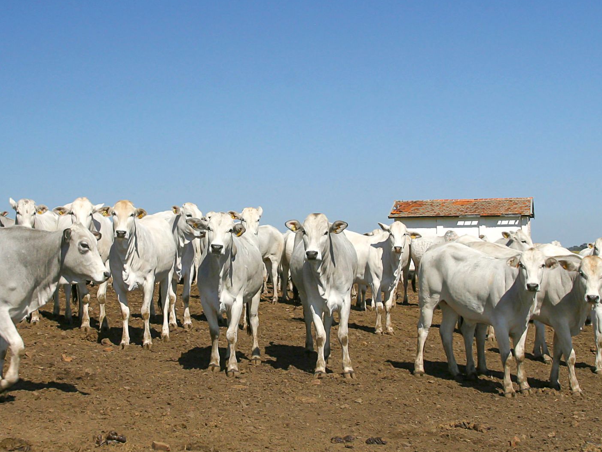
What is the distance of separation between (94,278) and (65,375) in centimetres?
218

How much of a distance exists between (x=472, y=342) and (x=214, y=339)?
13.9ft

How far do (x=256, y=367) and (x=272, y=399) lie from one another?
1810mm

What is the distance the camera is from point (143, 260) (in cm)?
1307

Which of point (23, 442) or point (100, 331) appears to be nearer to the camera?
point (23, 442)

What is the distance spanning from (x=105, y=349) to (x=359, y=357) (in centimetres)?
452

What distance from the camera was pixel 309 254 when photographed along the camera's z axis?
1017cm

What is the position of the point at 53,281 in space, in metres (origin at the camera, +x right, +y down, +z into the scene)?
(-3.10, 0.69, 8.55)

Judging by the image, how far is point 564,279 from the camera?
36.5 ft

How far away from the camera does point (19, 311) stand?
8.30m

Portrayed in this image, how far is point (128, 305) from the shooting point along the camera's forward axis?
17.9 m

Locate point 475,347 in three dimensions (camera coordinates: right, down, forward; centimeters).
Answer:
(367, 256, 1479)

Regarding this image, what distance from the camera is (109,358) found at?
11.2 meters

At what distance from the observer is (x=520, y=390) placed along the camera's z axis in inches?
412

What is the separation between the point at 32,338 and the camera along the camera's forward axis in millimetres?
12296

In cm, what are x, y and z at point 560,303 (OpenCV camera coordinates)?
(405, 121, 1097)

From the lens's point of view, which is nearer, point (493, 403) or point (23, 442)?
point (23, 442)

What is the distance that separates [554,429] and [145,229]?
838 centimetres

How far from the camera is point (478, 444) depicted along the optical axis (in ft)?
25.8

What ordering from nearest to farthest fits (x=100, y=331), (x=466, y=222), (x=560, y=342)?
(x=560, y=342) → (x=100, y=331) → (x=466, y=222)

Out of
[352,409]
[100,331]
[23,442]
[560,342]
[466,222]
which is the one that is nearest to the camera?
[23,442]

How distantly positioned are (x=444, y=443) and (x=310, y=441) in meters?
1.52

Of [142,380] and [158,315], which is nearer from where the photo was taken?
[142,380]
